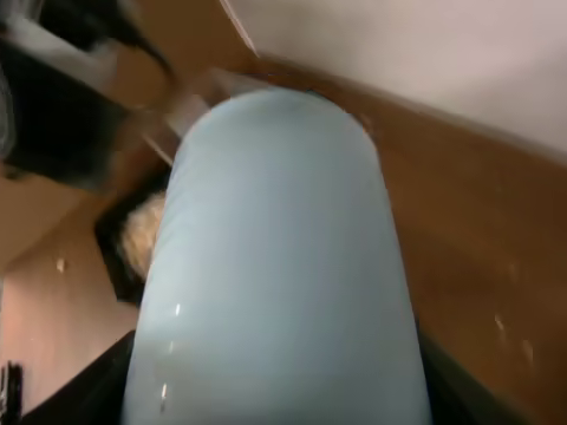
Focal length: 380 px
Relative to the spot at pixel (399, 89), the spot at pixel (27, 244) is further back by 11.0 in.
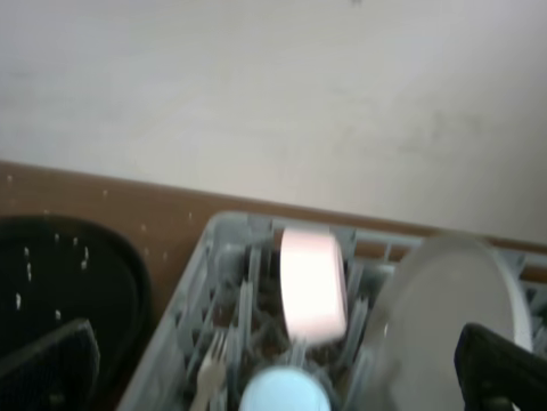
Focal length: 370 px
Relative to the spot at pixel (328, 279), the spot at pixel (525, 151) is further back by 8.8 in.
